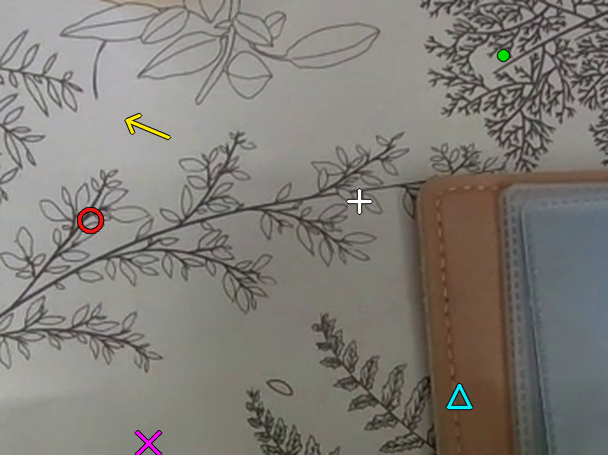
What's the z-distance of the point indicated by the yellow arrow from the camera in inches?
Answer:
roughly 5.3in
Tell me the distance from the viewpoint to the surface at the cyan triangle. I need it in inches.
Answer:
roughly 5.3in
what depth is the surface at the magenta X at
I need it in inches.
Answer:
roughly 5.0in
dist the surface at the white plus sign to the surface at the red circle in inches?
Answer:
roughly 2.1in
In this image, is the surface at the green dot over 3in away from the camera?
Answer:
yes
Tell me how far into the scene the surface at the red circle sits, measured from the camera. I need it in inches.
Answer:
roughly 5.2in
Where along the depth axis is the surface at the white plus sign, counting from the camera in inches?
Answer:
roughly 5.5in
